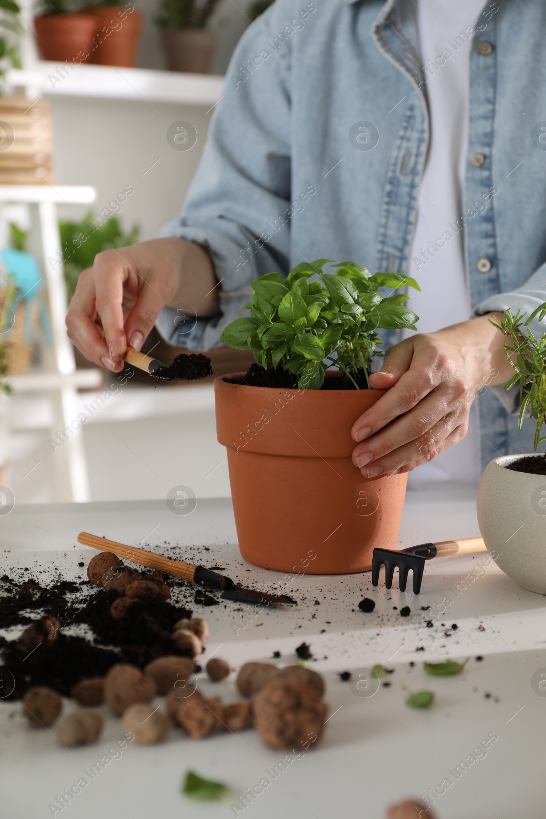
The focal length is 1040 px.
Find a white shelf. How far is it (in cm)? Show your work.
Position in the image: (119, 83)
Edge pixels: (6, 78), (221, 89)
Size in pixels = √((221 - 6)² + (89 - 78)²) = 215 px
Real size ≈ 43.2 cm
Depth = focal length × real size / size in pixels = 1040 × 43.2 / 215 = 209.0 cm
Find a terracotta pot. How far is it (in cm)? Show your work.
Position in the image: (303, 479)
Edge pixels: (223, 379), (362, 571)
Size in pixels = √((362 - 223)² + (571 - 379)²) = 237 px
Real size ≈ 20.8 cm
Depth = focal length × real size / size in pixels = 1040 × 20.8 / 237 = 91.3 cm
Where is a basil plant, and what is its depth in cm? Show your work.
Position in the image: (321, 321)
Edge pixels: (221, 338), (419, 288)
Size in pixels = √((419 - 221)² + (338 - 288)²) = 204 px
Real size ≈ 17.7 cm
Depth = focal length × real size / size in pixels = 1040 × 17.7 / 204 = 90.2 cm
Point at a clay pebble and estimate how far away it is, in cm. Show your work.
Position in the image: (127, 687)
Edge pixels: (104, 693), (154, 681)
Size in pixels = √((154 - 104)² + (693 - 681)²) = 51 px
Real size ≈ 3.5 cm
Depth = focal length × real size / size in pixels = 1040 × 3.5 / 51 = 71.4 cm
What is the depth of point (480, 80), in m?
1.240
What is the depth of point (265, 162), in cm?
137.2
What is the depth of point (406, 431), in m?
0.898
